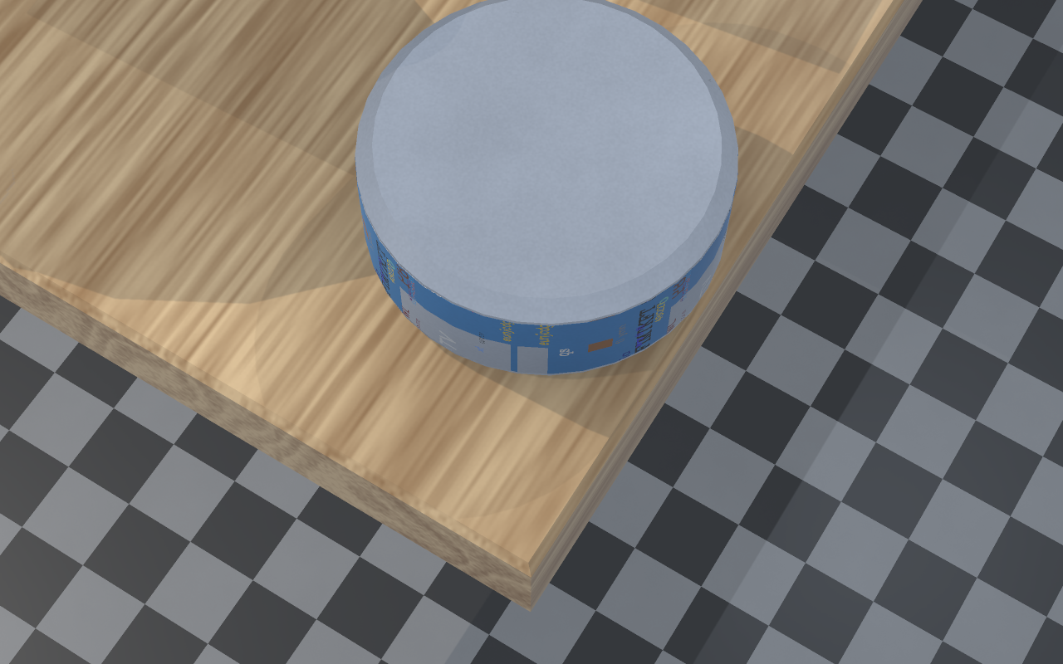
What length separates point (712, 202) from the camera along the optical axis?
0.426m

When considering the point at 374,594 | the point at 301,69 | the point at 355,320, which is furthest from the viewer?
the point at 374,594

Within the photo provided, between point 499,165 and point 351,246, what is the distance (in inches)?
1.95

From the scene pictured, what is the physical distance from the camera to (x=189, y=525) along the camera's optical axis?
117.5cm

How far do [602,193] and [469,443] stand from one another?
0.064m

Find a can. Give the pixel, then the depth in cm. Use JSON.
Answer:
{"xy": [546, 183], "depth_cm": 42.7}

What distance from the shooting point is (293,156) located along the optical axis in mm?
470

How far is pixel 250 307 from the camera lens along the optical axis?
0.453 meters

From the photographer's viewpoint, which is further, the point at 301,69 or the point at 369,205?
the point at 301,69

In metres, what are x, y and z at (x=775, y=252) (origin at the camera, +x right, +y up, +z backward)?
(0.156, 0.051, -1.256)

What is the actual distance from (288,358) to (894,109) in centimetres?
91.8

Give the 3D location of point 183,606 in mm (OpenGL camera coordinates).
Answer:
(-204, -161, -1153)

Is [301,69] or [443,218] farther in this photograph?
[301,69]

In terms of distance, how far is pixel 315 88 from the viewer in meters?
0.478

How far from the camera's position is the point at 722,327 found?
48.55 inches

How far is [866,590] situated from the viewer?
116.0 cm

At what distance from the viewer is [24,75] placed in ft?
1.572

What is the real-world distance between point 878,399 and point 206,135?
801 mm
